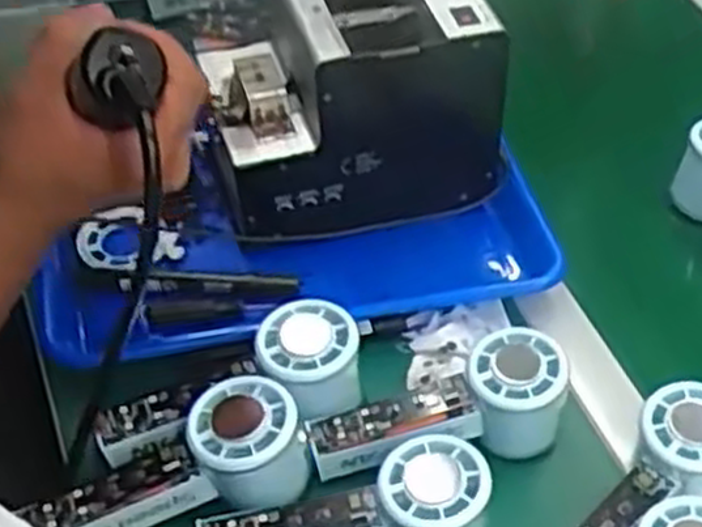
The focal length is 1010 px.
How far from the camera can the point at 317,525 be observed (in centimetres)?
51.4

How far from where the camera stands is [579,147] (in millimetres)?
1235

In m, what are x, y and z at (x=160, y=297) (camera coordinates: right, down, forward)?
(-0.120, 0.023, 0.664)

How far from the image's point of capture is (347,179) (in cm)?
68.0

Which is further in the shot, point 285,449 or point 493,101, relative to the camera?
point 493,101

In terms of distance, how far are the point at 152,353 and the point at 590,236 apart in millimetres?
780

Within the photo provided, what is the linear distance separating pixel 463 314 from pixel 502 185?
0.11 metres

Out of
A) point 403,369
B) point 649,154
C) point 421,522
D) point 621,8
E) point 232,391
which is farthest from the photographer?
point 649,154

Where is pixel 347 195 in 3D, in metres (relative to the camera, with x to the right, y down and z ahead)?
(-0.002, -0.045, 0.690)

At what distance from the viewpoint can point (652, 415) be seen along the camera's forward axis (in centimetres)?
54.4

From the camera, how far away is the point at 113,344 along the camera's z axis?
616 mm

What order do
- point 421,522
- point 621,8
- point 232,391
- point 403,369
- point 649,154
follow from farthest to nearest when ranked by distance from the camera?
point 649,154 > point 621,8 > point 403,369 > point 232,391 > point 421,522

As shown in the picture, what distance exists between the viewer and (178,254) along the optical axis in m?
0.70

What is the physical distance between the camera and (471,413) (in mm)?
559

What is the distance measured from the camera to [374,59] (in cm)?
61.8

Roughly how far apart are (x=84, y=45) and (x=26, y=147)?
64mm

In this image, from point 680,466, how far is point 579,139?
756 millimetres

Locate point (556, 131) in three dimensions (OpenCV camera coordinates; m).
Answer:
(0.249, -0.160, 1.223)

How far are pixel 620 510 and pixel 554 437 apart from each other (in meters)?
0.08

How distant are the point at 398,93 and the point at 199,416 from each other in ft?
0.79

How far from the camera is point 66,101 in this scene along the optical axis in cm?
48.6

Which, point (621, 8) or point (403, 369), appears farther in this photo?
point (621, 8)

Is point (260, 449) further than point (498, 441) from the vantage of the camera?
No
